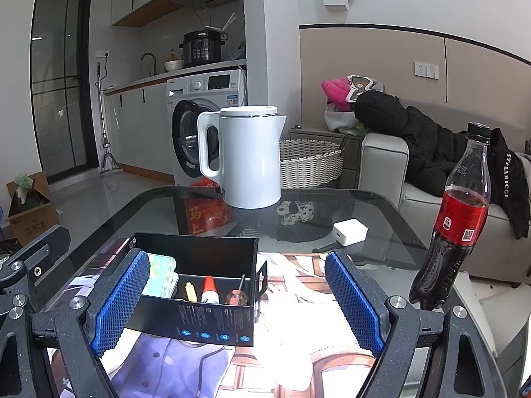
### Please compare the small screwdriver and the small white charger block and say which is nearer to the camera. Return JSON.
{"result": "small screwdriver"}

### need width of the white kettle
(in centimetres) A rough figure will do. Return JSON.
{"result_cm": 19}

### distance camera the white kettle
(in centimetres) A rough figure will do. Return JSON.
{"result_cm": 54}

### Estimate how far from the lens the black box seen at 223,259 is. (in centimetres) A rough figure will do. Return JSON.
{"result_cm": 32}

